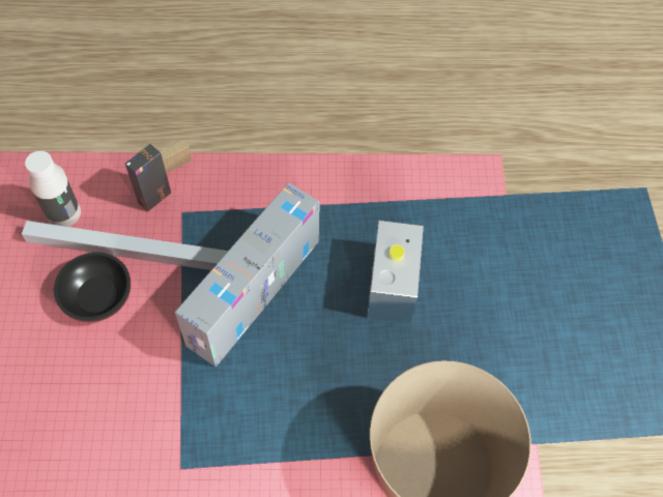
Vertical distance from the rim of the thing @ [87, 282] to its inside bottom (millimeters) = 25
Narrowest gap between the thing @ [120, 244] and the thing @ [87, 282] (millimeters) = 11
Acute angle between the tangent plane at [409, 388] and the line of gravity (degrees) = 7
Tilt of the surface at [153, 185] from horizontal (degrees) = 90
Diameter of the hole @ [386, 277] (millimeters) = 19
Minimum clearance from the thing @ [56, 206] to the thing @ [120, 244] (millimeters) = 8
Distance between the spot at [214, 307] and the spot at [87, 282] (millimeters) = 210
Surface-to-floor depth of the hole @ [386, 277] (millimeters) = 3
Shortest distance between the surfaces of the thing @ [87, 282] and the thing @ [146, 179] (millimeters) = 84
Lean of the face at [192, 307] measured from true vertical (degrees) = 90
